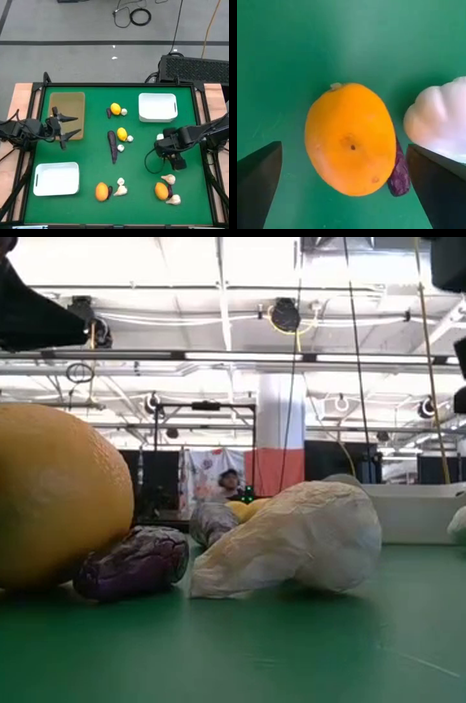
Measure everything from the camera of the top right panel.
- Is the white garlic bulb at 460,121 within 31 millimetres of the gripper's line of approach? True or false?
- false
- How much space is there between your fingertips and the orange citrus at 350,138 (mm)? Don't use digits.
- sixteen millimetres
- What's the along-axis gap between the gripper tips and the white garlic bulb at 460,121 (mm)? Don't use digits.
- eleven millimetres
